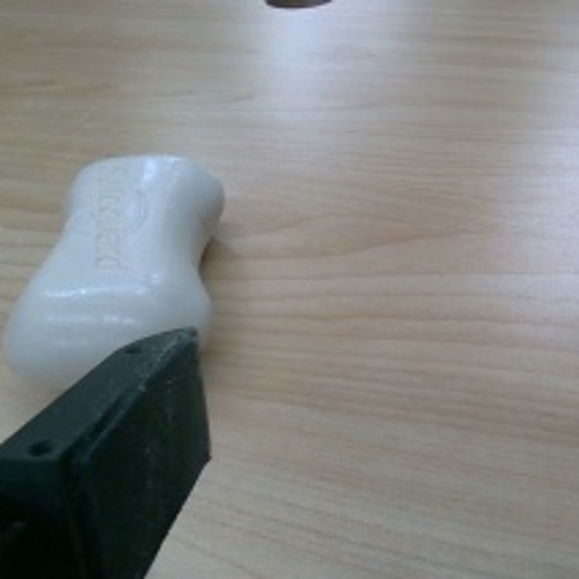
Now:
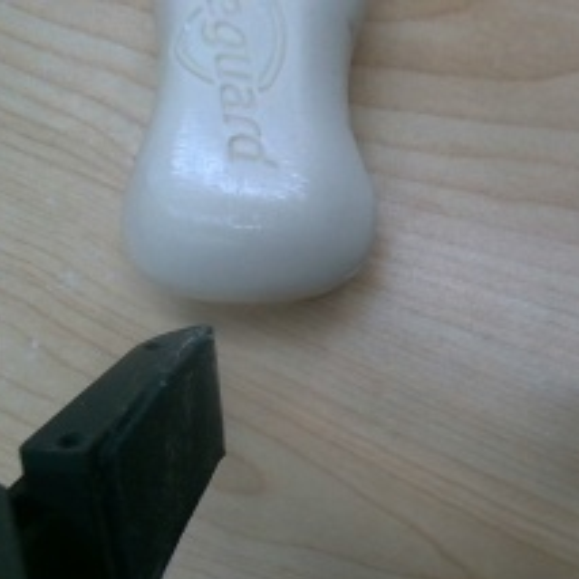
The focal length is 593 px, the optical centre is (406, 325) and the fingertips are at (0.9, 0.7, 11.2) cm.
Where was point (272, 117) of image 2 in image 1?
[131, 247]
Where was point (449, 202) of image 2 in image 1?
[281, 325]
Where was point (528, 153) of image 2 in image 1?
[342, 291]
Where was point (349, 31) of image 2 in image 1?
[200, 222]
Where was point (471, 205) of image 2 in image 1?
[299, 325]
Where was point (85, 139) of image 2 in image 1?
out of view
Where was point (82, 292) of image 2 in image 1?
out of view
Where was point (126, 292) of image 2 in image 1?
out of view
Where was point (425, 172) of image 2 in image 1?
[263, 310]
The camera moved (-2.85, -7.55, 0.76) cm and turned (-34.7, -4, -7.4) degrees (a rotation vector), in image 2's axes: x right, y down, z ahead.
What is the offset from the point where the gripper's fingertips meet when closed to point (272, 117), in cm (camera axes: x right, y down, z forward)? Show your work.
Match in image 1: (131, 247)
Lens distortion: small
With the camera's turn undone = (131, 247) rotated by (34.7, 4, 7.4) degrees = (138, -251)
Parallax in y = -251 - 117 = -368 px
Pixels from centre = -251 - 325 = -576 px
Depth = (focal length * move down - pixels from centre * move ahead) / parallax = (593 * (-7.55) - (-576) * 0.76) / (-368) = (-4477.15 - (-437.76)) / (-368) = -4039.39 / (-368) = 11.0 cm
Right of the camera = (x - centre x) * depth / focal length = (272 - 406) * 11.0 / 593 = -2.5 cm
Down from the camera = (y - centre y) * depth / focal length = (117 - 325) * 11.0 / 593 = -3.9 cm
Offset = (right, down, depth) - fingertips = (-2.5, -3.9, 11.0) - (0.9, 0.7, 11.2) = (-3.4, -4.6, -0.2) cm
Would the fingertips close on that exact spot? no
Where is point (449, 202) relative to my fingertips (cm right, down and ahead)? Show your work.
Match in image 1: (281, 325)
Lens distortion: small
With the camera's turn undone = (281, 325) rotated by (34.7, 4, 7.4) degrees = (330, -101)
Parallax in y = -101 - 202 = -303 px
Pixels from centre = -101 - 325 = -426 px
Depth = (focal length * move down - pixels from centre * move ahead) / parallax = (593 * (-7.55) - (-426) * 0.76) / (-303) = (-4477.15 - (-323.76)) / (-303) = -4153.39 / (-303) = 13.7 cm
Right of the camera = (x - centre x) * depth / focal length = (449 - 406) * 13.7 / 593 = 1.0 cm
Down from the camera = (y - centre y) * depth / focal length = (202 - 325) * 13.7 / 593 = -2.8 cm
Offset = (right, down, depth) - fingertips = (1.0, -2.8, 13.7) - (0.9, 0.7, 11.2) = (0.1, -3.5, 2.5) cm
Would the fingertips close on that exact spot? no
